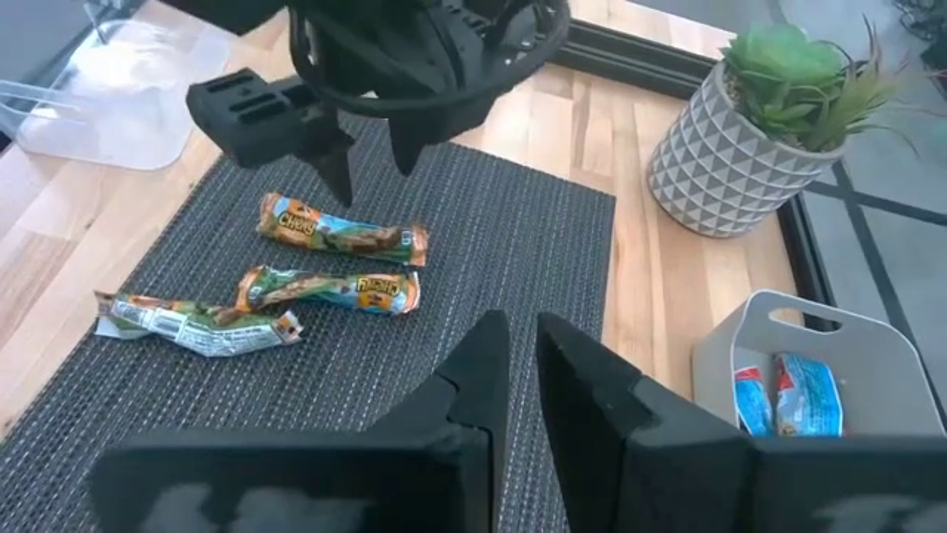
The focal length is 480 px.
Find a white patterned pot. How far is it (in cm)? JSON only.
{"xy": [725, 175], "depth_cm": 42.0}
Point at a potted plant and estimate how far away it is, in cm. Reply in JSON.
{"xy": [787, 96], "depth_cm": 38.3}
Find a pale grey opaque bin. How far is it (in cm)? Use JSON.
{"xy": [869, 356], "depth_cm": 37.6}
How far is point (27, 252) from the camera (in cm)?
34.4
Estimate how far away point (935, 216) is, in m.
2.046
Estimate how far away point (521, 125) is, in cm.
51.6
